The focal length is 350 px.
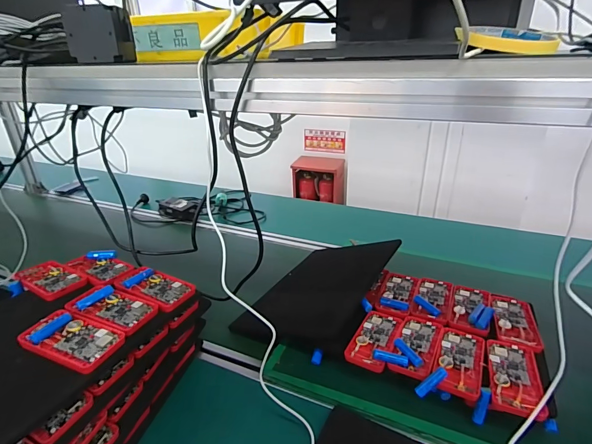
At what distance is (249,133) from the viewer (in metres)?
0.77

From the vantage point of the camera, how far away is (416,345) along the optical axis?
0.56m

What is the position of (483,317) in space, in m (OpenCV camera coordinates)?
(0.317, 0.161, 0.591)

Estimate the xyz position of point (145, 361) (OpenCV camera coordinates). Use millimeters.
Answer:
(-219, 203, 508)

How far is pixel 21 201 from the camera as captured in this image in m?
1.43

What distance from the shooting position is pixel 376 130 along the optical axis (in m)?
2.03

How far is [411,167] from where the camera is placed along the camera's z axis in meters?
2.04

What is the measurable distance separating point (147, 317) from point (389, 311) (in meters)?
0.40

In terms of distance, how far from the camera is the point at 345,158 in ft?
8.01

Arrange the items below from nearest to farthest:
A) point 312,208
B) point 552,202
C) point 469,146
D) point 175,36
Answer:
point 175,36, point 312,208, point 552,202, point 469,146

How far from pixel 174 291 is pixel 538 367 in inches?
21.86

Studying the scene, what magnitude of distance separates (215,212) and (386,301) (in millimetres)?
720

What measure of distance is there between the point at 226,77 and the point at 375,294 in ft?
1.52

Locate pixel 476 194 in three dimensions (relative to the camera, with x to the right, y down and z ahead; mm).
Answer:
(999, -152, 1940)

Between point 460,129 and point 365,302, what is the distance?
153.6 cm

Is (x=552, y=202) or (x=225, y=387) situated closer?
(x=225, y=387)

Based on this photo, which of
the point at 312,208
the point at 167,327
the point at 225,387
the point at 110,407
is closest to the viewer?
the point at 110,407

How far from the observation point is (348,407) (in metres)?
0.52

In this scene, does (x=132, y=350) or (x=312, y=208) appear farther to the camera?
(x=312, y=208)

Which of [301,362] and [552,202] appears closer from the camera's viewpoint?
[301,362]

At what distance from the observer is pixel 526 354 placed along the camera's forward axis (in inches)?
20.88

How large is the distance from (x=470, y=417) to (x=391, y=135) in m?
1.74

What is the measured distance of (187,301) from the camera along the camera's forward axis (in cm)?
55.3
